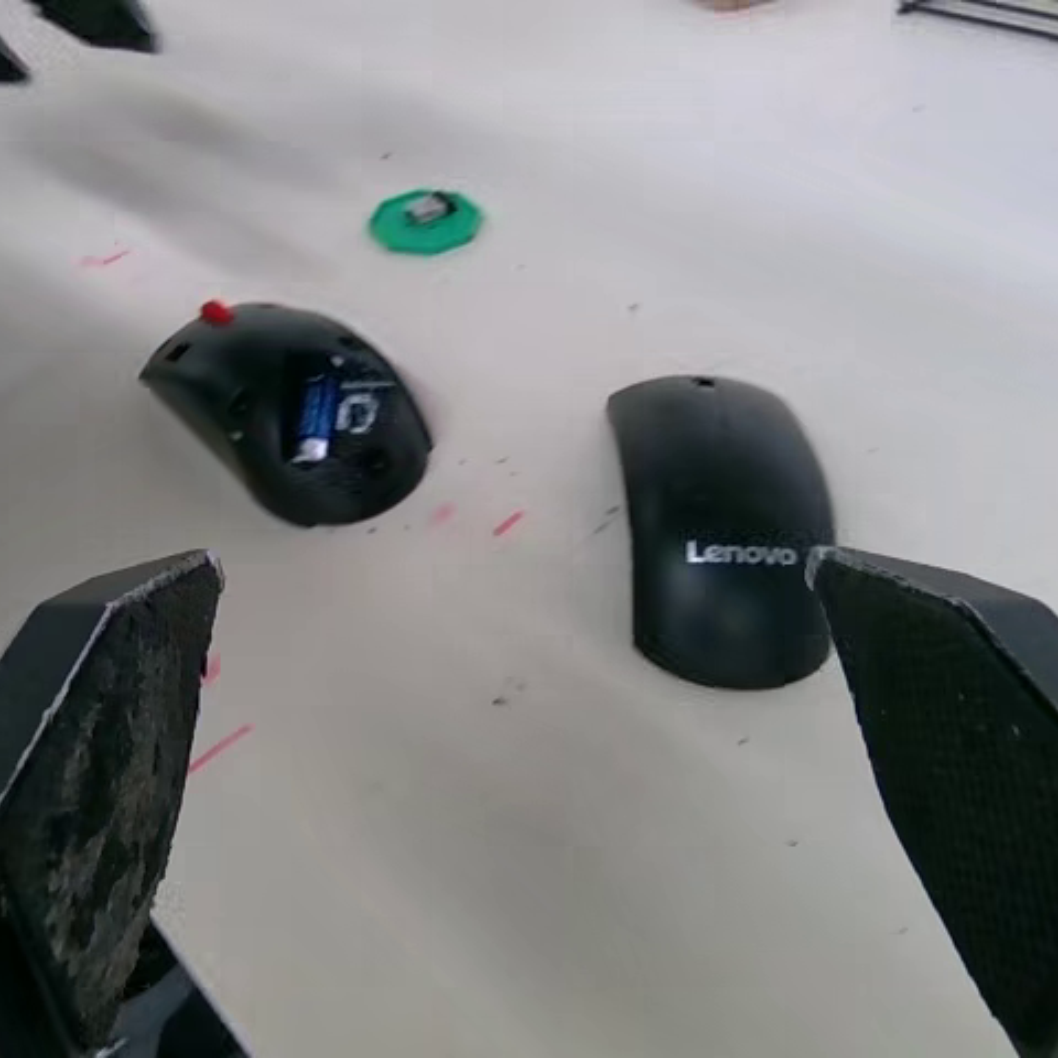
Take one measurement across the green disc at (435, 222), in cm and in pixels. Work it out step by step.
True size ≈ 4.7 cm
Edge pixels: (371, 222), (481, 222)
Apparent size = 481 - 371 = 110 px
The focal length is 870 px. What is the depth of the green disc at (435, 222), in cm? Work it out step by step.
Distance = focal length × true size / apparent size = 870 × 4.7 / 110 = 37.2 cm
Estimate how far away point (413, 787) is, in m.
0.204
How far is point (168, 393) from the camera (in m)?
0.270
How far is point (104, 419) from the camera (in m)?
0.304
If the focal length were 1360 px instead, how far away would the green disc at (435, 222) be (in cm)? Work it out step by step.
Distance = focal length × true size / apparent size = 1360 × 4.7 / 110 = 58.1 cm
